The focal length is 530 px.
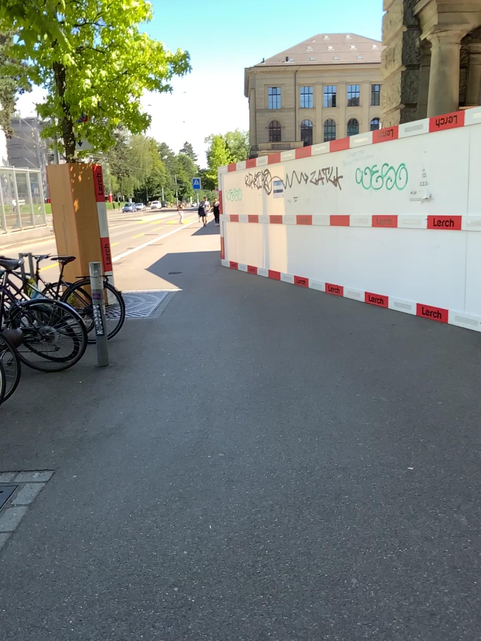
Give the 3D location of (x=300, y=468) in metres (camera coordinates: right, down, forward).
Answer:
(0.32, 0.80, 2.87)

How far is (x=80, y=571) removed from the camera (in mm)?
2172

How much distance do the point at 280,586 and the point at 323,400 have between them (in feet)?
6.13

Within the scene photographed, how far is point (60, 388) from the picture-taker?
428cm

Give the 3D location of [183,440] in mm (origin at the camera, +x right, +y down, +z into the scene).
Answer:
(-361, 752, 3289)

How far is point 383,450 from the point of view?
3.01 m

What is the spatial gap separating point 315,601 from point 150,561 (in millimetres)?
700

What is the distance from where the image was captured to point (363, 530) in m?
2.31

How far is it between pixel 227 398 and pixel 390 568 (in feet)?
6.60

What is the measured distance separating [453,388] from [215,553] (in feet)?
7.84

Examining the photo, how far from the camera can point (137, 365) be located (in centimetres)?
477

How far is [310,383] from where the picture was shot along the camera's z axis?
4137 millimetres

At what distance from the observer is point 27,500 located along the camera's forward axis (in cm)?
272

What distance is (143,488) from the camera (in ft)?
9.09

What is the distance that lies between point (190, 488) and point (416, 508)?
110 centimetres

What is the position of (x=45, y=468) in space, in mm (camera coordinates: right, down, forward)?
(-1119, 853, 3045)

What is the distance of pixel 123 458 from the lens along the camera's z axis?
122 inches

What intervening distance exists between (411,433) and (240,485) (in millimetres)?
1141
